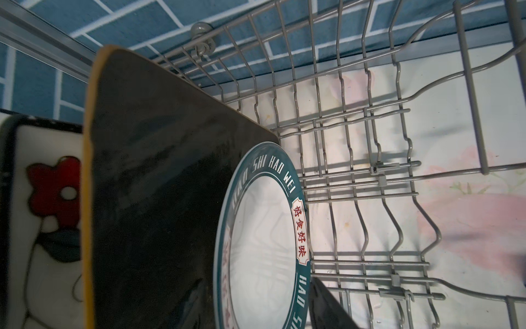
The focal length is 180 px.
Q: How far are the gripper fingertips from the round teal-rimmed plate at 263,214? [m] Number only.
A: 0.072
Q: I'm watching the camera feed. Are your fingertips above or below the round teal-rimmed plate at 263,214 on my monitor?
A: below
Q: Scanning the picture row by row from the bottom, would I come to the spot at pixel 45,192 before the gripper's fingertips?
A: no
